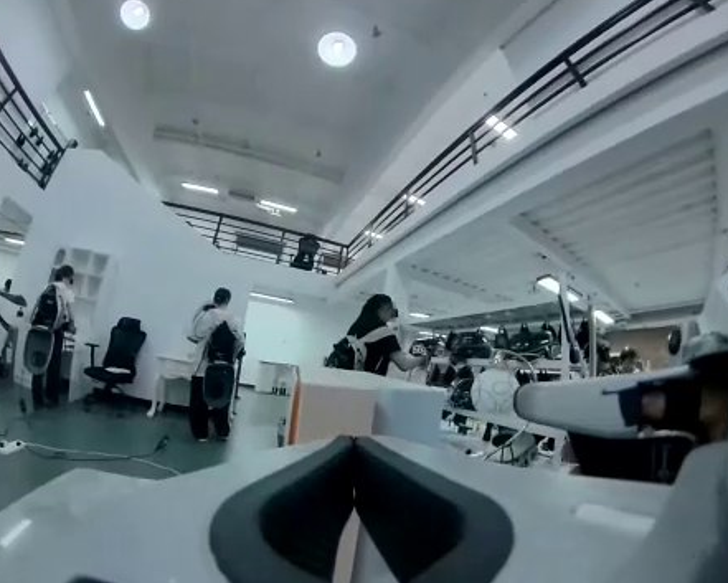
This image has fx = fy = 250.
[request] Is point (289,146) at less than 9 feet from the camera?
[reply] No
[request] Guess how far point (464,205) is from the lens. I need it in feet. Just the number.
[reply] 7.5
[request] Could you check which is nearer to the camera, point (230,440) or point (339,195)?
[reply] point (230,440)
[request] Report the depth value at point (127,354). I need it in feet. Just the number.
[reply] 7.5
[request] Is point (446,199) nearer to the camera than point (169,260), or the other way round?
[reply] point (446,199)
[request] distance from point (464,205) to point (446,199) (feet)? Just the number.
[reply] 0.7
